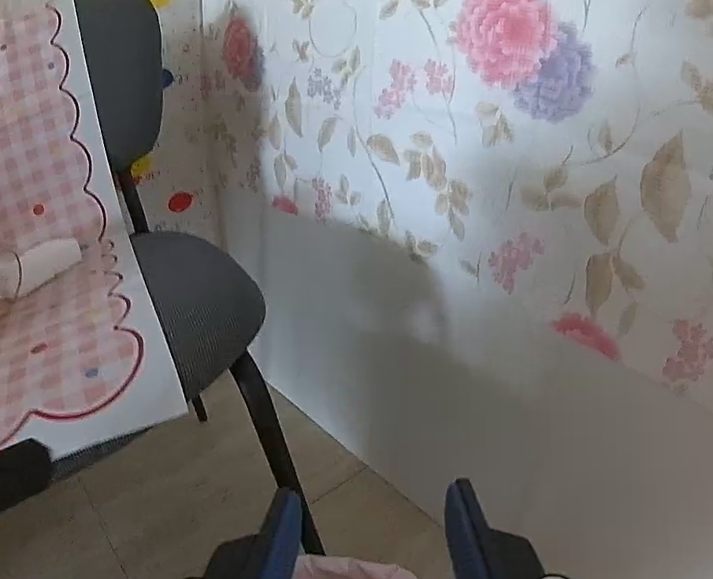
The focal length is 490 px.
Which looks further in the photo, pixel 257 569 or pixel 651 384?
pixel 651 384

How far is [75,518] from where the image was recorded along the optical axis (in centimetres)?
68.6

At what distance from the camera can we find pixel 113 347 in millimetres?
309

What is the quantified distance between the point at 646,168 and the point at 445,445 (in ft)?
1.463

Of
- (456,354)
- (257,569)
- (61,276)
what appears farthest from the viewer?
(456,354)

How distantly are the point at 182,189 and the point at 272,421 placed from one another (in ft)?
2.203

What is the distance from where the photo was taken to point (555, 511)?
0.496m

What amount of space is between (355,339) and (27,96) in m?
0.580

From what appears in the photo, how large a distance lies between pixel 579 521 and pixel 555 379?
7.11 inches

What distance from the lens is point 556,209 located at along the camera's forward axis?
406mm

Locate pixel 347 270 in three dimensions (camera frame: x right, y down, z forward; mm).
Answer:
(-13, -27, 680)

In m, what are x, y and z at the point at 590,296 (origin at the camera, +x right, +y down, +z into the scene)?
(0.209, 0.000, 0.402)

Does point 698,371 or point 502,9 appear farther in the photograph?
point 502,9

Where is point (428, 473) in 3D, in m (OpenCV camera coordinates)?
(0.107, 0.269, 0.676)

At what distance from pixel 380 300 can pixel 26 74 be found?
56.5cm

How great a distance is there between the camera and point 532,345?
469mm

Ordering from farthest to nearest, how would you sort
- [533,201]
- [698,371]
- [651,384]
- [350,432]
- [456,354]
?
[350,432], [456,354], [533,201], [651,384], [698,371]

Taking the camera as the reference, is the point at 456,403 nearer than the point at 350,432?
Yes

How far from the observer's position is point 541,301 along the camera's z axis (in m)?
0.445

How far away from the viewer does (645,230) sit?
34.4cm

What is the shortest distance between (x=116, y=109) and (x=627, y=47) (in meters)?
0.548

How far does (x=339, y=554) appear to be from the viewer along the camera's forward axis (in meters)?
0.654

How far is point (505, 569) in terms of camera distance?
2.96 inches
